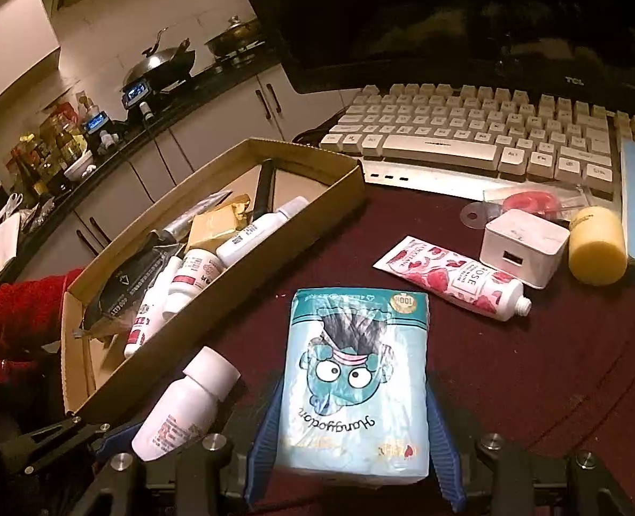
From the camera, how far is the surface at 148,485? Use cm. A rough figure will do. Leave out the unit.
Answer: 6
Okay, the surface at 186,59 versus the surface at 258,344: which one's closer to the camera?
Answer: surface at 258,344
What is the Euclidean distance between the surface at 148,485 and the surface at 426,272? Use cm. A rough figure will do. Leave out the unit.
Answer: 18
